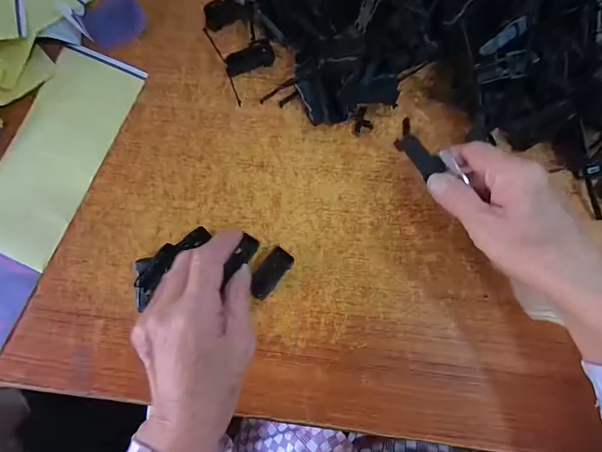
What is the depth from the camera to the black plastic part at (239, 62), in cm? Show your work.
Edge pixels: (204, 27), (241, 106)
Actual span parallel to the image plane ≈ 8.3 cm
Span in the image = sqrt((241 - 204)^2 + (106 - 27)^2) = 87 px
Focal length ≈ 360 px
Depth = focal length * actual span / span in the image = 360 * 8.3 / 87 = 34.3 cm
